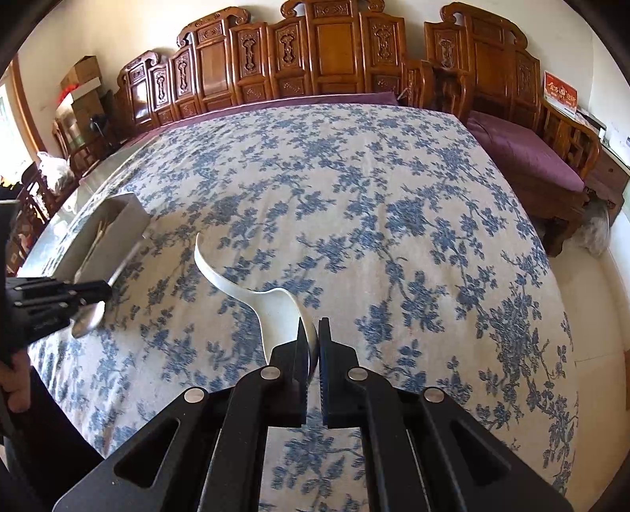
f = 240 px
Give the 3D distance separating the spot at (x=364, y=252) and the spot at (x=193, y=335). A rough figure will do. My estimate is 18 cm.
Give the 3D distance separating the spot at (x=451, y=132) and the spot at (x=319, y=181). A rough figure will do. My estimate is 35 cm.
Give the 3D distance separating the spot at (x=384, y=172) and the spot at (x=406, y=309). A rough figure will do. My estimate is 21 cm.
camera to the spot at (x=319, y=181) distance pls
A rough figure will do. Depth: 32 cm.
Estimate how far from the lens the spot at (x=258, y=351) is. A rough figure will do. The depth is 18 cm.
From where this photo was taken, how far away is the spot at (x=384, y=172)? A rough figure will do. Roughly 32 cm.
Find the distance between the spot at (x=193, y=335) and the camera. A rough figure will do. Estimated at 20 cm.
